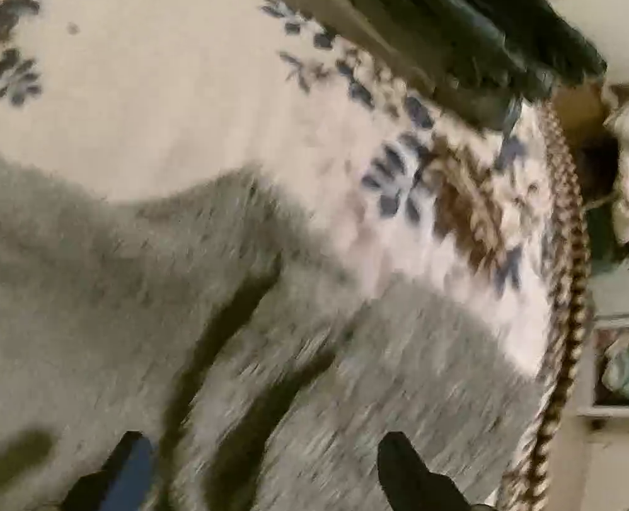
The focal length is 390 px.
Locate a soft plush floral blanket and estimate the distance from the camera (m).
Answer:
(147, 51), 0.205 m

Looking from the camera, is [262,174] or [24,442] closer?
[24,442]

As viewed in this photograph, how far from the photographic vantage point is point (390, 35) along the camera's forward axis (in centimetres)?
32.2

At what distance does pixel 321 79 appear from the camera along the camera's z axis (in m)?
0.287

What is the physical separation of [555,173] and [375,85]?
0.442 metres

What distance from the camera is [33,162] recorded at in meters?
0.153

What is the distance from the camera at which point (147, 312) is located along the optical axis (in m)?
0.171

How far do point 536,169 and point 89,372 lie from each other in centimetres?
62.3

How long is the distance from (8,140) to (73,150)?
0.038 meters

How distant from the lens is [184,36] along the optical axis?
0.224 metres

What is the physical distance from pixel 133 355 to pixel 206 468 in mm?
65

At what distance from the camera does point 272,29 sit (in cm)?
27.3

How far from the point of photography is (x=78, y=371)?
14.8cm

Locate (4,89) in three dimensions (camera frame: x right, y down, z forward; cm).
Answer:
(-16.2, -10.5, 14.8)

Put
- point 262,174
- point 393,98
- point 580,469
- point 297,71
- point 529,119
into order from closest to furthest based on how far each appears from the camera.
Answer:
point 262,174 < point 297,71 < point 393,98 < point 529,119 < point 580,469

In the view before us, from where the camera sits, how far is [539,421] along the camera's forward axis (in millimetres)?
432

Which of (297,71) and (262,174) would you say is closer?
(262,174)

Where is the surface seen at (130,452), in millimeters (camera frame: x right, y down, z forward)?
(-47, 50, 82)
